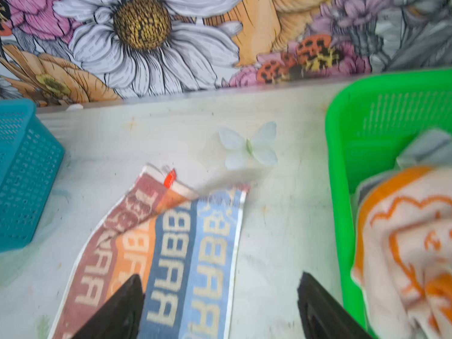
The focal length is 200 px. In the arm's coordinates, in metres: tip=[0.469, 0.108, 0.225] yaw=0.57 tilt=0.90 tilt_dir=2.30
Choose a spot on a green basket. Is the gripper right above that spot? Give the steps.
Green basket: pixel (341, 171)
Where the gripper would land: (249, 270)
Offset right in the image ≈ 0.109 m
Offset up in the image ≈ 0.090 m
Image right, in the arm's axes = (cos(yaw), sin(yaw)) = (cos(0.57), sin(0.57)) = (0.842, 0.540)
Image up, in the arm's axes = (-sin(yaw), cos(yaw)) = (-0.540, 0.842)
Move = offset right · image right + offset up · image up = 0.109 · (0.842, 0.540) + 0.090 · (-0.540, 0.842) = (0.043, 0.135) m
Target = tip + move = (0.469, 0.108) + (0.043, 0.135) = (0.512, 0.243) m
Distance to move = √(0.043² + 0.135²) = 0.142 m
Lined up (within 0.02 m)? 0.142 ≥ 0.02, so no
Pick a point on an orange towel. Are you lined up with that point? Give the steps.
Orange towel: pixel (432, 243)
Where the gripper would land: (249, 270)
Offset right in the image ≈ 0.197 m
Offset up in the image ≈ 0.024 m
Image right, in the arm's axes = (cos(yaw), sin(yaw)) = (cos(0.57), sin(0.57)) = (0.842, 0.540)
Image up, in the arm's axes = (-sin(yaw), cos(yaw)) = (-0.540, 0.842)
Move = offset right · image right + offset up · image up = 0.197 · (0.842, 0.540) + 0.024 · (-0.540, 0.842) = (0.153, 0.127) m
Target = tip + move = (0.469, 0.108) + (0.153, 0.127) = (0.622, 0.235) m
Distance to move = √(0.153² + 0.127²) = 0.199 m
Lined up (within 0.02 m)? 0.199 ≥ 0.02, so no
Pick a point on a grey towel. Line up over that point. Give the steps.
Grey towel: pixel (438, 145)
Where the gripper would land: (249, 270)
Offset right in the image ≈ 0.259 m
Offset up in the image ≈ 0.138 m
Image right, in the arm's axes = (cos(yaw), sin(yaw)) = (cos(0.57), sin(0.57)) = (0.842, 0.540)
Image up, in the arm's axes = (-sin(yaw), cos(yaw)) = (-0.540, 0.842)
Move = offset right · image right + offset up · image up = 0.259 · (0.842, 0.540) + 0.138 · (-0.540, 0.842) = (0.144, 0.256) m
Target = tip + move = (0.469, 0.108) + (0.144, 0.256) = (0.613, 0.364) m
Distance to move = √(0.144² + 0.256²) = 0.294 m
Already lined up (within 0.02 m)? 0.294 ≥ 0.02, so no
